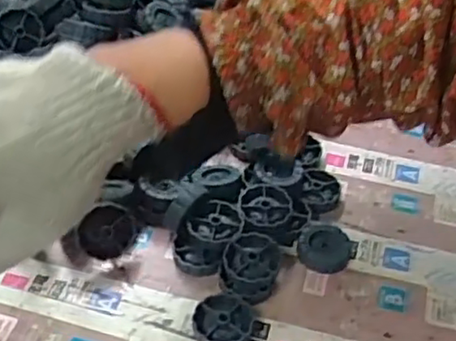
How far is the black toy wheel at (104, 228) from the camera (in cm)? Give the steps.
Edges: (76, 229), (140, 229)
Physical size ≈ 4.3 cm
Size in pixels = 140 - 76 = 64 px
Focal length ≈ 650 px
Depth = focal length * physical size / size in pixels = 650 * 4.3 / 64 = 43.7 cm
